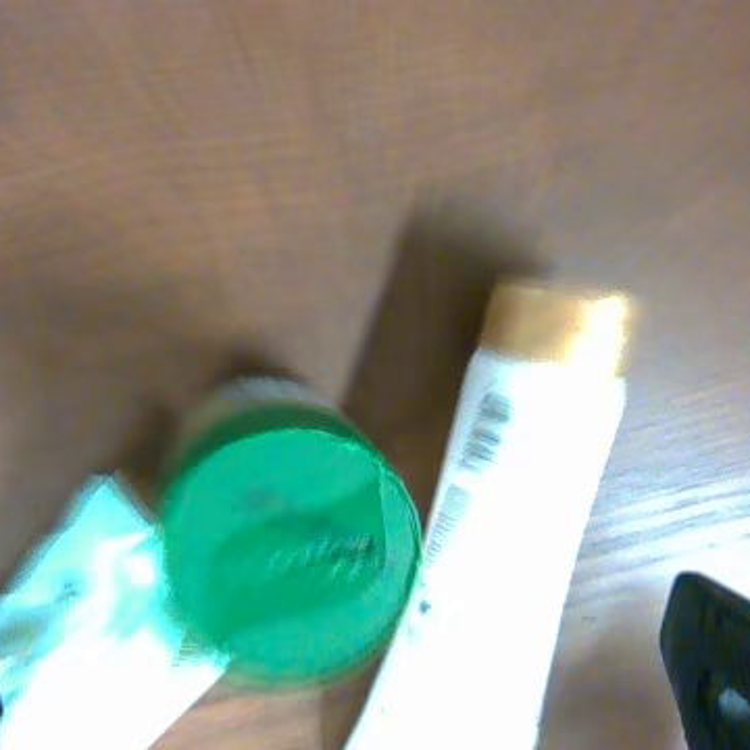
Comparing the white tube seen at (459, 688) with the ribbed green lid, the fingertips are nearer to the ribbed green lid.
